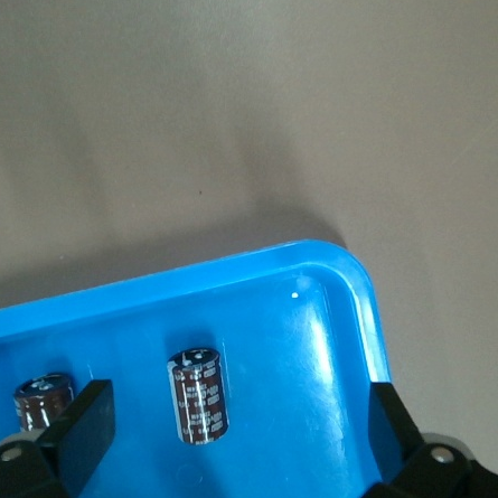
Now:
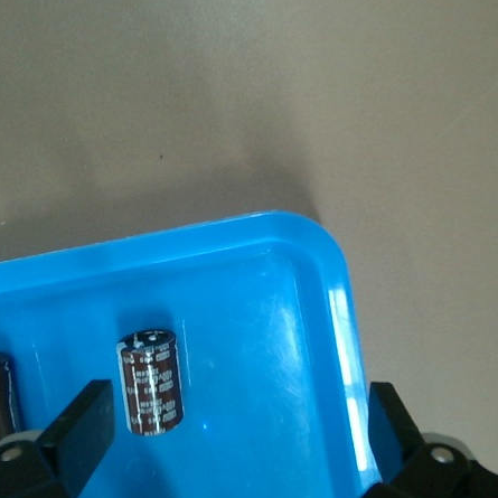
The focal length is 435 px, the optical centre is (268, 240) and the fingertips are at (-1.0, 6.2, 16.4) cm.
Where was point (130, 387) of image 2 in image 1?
[181, 401]
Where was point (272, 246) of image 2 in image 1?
[303, 270]
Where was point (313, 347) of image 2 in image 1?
[343, 359]
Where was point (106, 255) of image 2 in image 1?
[153, 286]
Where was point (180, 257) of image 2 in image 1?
[220, 285]
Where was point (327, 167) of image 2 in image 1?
[349, 196]
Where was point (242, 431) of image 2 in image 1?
[281, 438]
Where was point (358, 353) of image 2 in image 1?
[385, 364]
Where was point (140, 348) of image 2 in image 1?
[189, 366]
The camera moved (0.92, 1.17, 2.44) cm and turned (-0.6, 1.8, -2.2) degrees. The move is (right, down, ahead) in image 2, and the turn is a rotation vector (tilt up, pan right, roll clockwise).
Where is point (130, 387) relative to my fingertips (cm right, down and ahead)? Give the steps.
Match in image 1: (181, 401)
Lens distortion: small
With the camera's turn undone = (181, 401) rotated by (0.6, -1.8, 2.2) degrees = (161, 393)
Parallax in x = 161 - 130 = 31 px
Pixels from centre = 161 - 268 = -107 px
Depth = (focal length * move right - pixels from centre * move ahead) / parallax = (435 * 0.92 - (-107) * 2.44) / 31 = (400.2 - (-261.08)) / 31 = 661.28 / 31 = 21.3 cm
Right of the camera = (x - centre x) * depth / focal length = (130 - 268) * 21.3 / 435 = -6.8 cm
Down from the camera = (y - centre y) * depth / focal length = (387 - 240) * 21.3 / 435 = 7.2 cm
Offset = (right, down, depth) - fingertips = (-6.8, 7.2, 21.3) - (-1.0, 6.2, 16.4) = (-5.8, 1.0, 4.9) cm
Between the fingers? no
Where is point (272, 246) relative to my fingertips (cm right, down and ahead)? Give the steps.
Match in image 1: (303, 270)
Lens distortion: small
With the camera's turn undone = (303, 270) rotated by (0.6, -1.8, 2.2) degrees = (288, 266)
Parallax in y = 266 - 246 = 20 px
Pixels from centre = 266 - 240 = 26 px
Depth = (focal length * move down - pixels from centre * move ahead) / parallax = (435 * 1.17 - 26 * 2.44) / 20 = (508.95 - 63.44) / 20 = 445.51 / 20 = 22.3 cm
Right of the camera = (x - centre x) * depth / focal length = (272 - 268) * 22.3 / 435 = 0.2 cm
Down from the camera = (y - centre y) * depth / focal length = (246 - 240) * 22.3 / 435 = 0.3 cm
Offset = (right, down, depth) - fingertips = (0.2, 0.3, 22.3) - (-1.0, 6.2, 16.4) = (1.2, -5.9, 5.9) cm
Between the fingers? no
